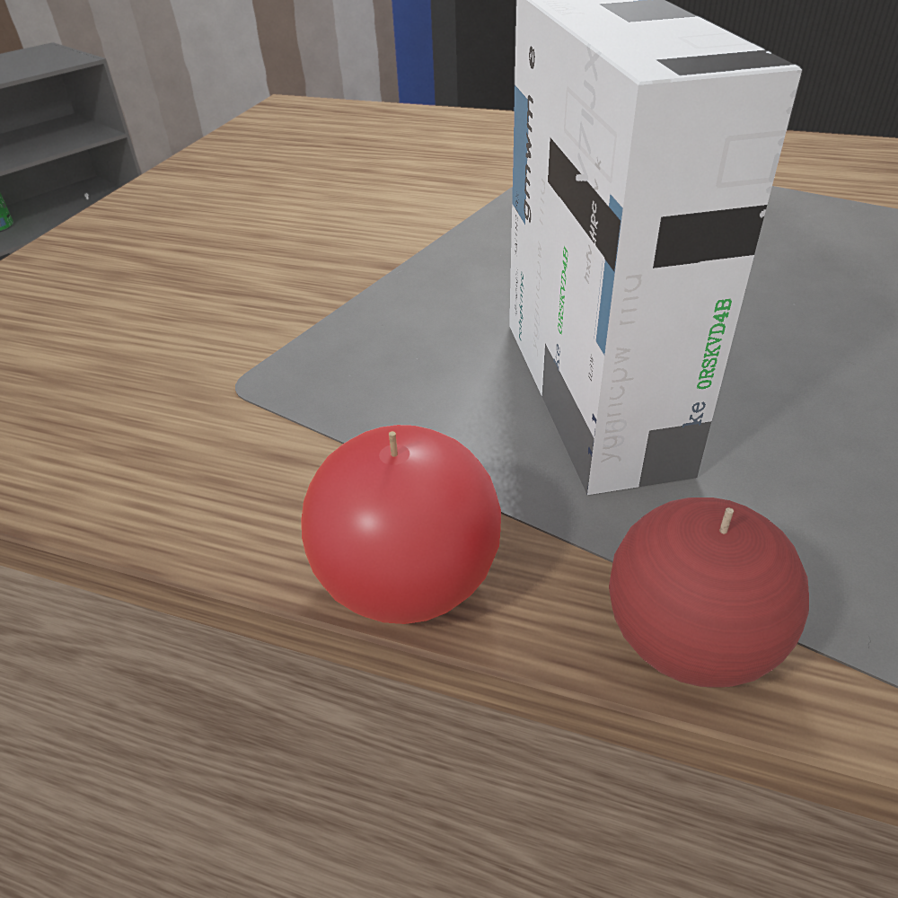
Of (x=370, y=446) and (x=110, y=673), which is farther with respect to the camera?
(x=110, y=673)

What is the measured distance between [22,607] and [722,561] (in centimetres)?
159.2

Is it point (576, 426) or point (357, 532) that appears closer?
point (357, 532)

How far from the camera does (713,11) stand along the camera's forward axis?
1689mm

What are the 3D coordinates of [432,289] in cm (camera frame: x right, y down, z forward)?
(-1.2, -11.1, 51.8)

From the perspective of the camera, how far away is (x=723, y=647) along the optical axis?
0.24 meters

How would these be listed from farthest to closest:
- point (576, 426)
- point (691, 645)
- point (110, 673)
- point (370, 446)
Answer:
point (110, 673), point (576, 426), point (370, 446), point (691, 645)

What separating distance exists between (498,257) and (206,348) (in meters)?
0.22

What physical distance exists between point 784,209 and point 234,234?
44.2 centimetres

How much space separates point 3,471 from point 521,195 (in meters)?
0.31

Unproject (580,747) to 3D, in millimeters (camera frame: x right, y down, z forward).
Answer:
(219, 497, 1235)

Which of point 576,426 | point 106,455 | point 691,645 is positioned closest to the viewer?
point 691,645

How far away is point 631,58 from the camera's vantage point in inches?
10.17

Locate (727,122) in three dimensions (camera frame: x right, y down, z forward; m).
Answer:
(0.094, -0.111, 0.251)

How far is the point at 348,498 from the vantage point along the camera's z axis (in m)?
0.27

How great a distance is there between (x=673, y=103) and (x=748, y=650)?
0.597 feet

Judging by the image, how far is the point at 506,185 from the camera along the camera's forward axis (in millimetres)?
654

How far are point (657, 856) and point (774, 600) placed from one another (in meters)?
1.04

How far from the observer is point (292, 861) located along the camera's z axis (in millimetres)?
1118

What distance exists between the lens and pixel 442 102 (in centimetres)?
153.3

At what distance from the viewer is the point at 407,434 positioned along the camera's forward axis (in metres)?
0.29

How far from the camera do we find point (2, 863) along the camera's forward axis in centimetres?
113.0
